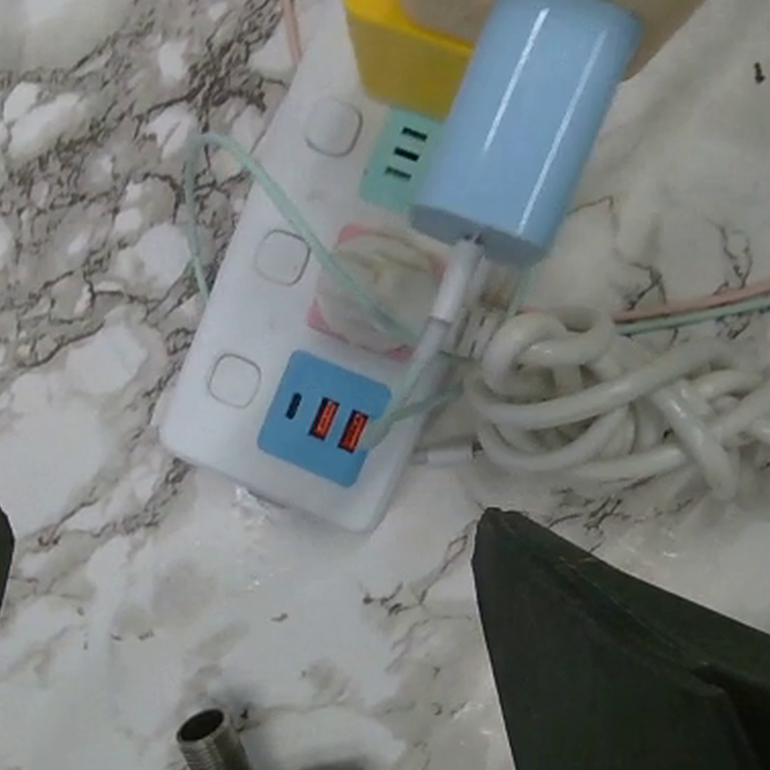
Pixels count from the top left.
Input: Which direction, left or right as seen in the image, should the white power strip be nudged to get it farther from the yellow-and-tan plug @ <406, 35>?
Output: Left
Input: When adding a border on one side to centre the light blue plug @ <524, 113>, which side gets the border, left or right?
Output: Right
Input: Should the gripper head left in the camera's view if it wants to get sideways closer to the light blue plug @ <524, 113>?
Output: No
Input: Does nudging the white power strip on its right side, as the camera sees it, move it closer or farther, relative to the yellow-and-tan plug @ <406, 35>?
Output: Farther
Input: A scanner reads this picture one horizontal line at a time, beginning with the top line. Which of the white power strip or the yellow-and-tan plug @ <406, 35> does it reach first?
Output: The yellow-and-tan plug
